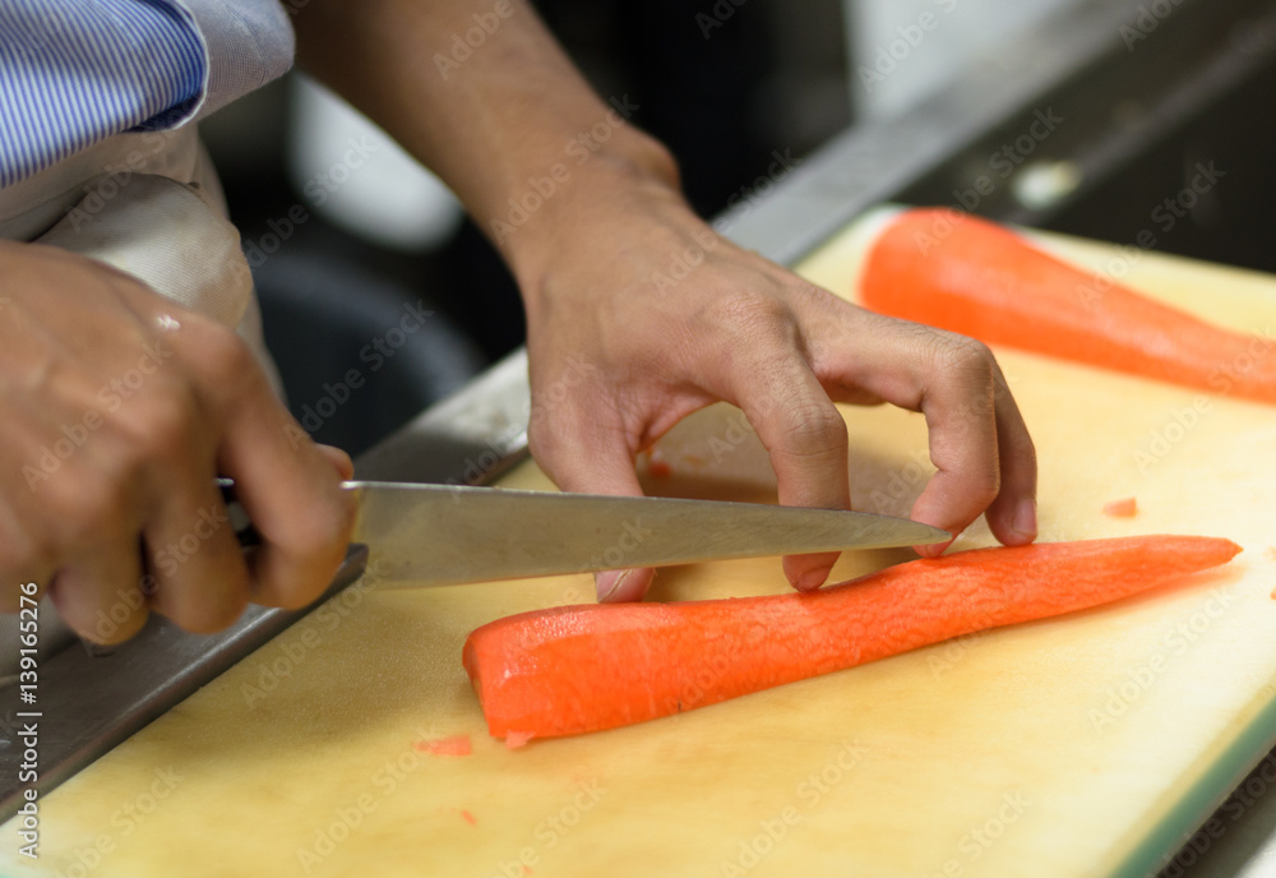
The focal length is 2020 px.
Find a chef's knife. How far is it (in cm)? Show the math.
Pixel: (586, 530)
Endpoints: (223, 489), (948, 535)
Span in pixels = √((948 − 223)² + (535 − 489)²) = 726 px
Actual span ≈ 18.4 cm
Distance = focal length × actual span / span in pixels = 2020 × 18.4 / 726 = 51.2 cm
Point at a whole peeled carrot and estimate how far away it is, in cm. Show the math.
Pixel: (789, 632)
Endpoints: (476, 689), (1235, 549)
Span in pixels = √((1235 − 476)² + (689 − 549)²) = 772 px
Actual span ≈ 20.7 cm
Distance = focal length × actual span / span in pixels = 2020 × 20.7 / 772 = 54.2 cm
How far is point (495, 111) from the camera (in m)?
0.64
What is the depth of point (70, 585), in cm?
46.5
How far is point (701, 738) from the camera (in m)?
0.53
